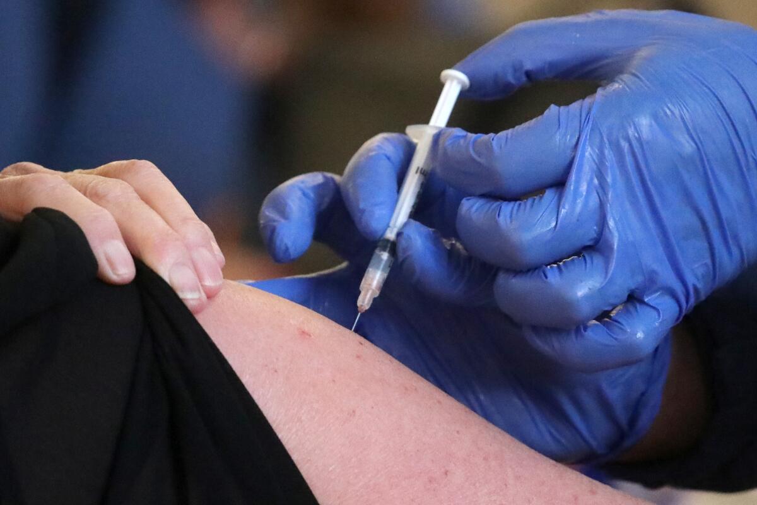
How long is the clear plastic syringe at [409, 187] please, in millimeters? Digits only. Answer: 118
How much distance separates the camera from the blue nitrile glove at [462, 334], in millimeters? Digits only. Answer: 447
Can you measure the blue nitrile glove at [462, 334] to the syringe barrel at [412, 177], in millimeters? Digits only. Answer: 76
